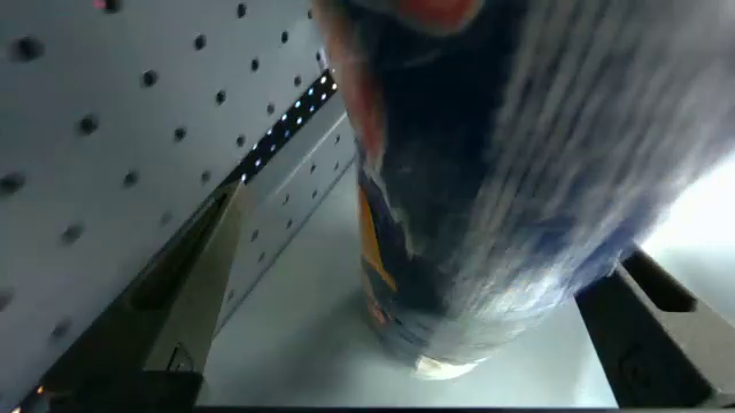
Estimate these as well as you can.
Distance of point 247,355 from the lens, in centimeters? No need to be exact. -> Depth: 19 centimeters.
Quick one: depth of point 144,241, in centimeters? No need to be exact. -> About 14 centimeters.
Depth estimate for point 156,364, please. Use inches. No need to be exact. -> Maybe 3 inches.
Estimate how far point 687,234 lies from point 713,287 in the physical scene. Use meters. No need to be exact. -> About 0.04 meters apart.
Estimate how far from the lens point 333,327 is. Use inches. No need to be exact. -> I'd estimate 8 inches.
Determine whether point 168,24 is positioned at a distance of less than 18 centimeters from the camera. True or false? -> True
